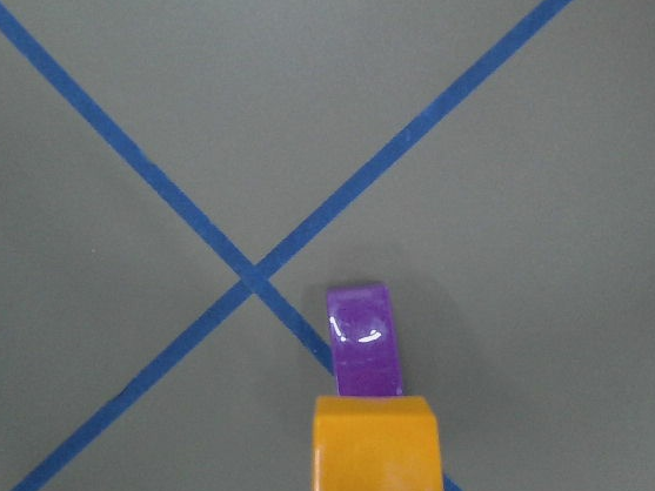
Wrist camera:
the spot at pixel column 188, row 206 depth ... 28.2 centimeters
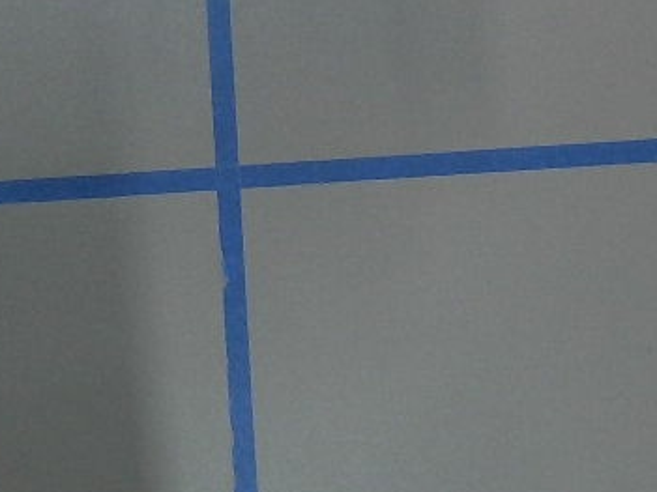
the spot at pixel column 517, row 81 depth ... 36.8 centimeters
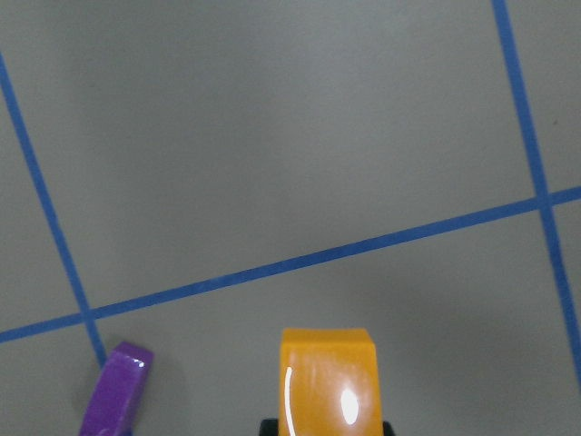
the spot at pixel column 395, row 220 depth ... 33.7 centimeters
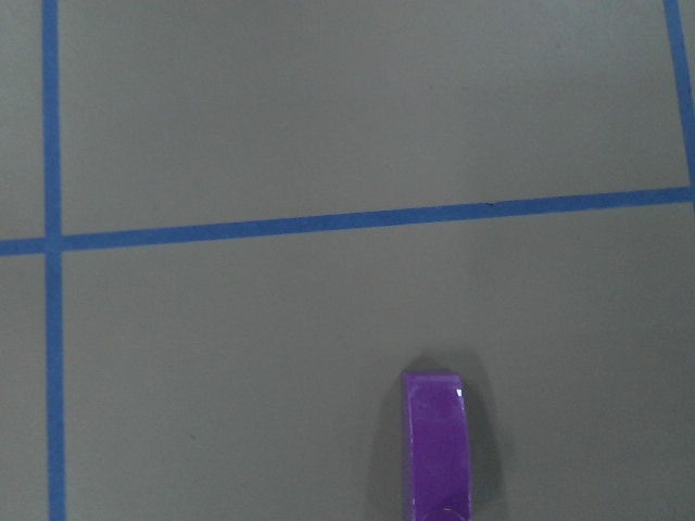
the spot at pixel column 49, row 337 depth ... 29.9 centimeters
